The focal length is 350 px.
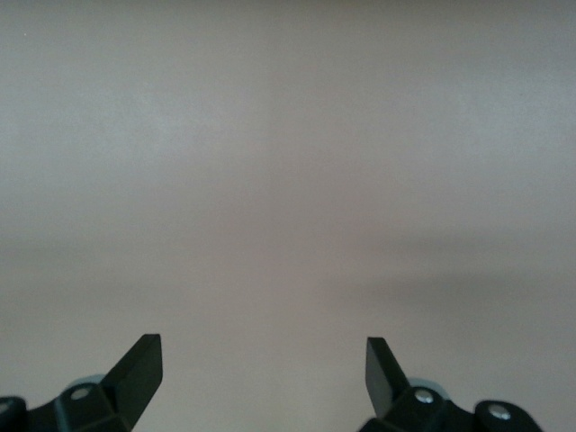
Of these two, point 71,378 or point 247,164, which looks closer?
point 247,164

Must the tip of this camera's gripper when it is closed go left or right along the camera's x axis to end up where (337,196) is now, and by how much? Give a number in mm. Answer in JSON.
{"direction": "right", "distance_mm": 84}

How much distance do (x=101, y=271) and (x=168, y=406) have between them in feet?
0.869

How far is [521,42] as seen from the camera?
0.511 metres

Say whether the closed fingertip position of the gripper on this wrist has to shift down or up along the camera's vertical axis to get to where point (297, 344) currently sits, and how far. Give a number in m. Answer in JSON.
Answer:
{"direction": "down", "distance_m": 0.154}

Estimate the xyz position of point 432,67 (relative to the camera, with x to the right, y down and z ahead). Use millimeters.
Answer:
(214, -226, 520)

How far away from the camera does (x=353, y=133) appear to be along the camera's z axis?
53.6 centimetres

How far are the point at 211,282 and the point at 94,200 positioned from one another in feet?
0.758

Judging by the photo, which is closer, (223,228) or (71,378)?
(223,228)

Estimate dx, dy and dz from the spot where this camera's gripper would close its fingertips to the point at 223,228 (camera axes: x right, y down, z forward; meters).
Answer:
(-0.096, -0.042, 0.397)

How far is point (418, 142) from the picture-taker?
0.535m

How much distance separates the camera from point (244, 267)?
1.867 feet

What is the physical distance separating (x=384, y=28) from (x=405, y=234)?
31.4 cm

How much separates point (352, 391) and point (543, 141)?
506 mm

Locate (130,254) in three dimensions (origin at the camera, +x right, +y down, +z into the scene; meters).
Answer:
(-0.262, 0.061, 0.571)

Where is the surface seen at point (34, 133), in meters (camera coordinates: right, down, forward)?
(-0.406, -0.133, 0.548)

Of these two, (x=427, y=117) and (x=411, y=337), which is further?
(x=411, y=337)

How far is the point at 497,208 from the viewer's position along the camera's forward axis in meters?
0.546

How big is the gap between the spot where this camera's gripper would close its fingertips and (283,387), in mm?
492

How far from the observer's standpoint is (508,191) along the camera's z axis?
54.2cm

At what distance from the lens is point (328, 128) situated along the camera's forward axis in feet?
1.758

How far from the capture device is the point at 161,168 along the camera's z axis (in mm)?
552

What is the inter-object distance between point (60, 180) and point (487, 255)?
69.8 centimetres

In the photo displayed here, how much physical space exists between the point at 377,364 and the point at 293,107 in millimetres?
463

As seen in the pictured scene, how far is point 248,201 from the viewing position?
554 mm
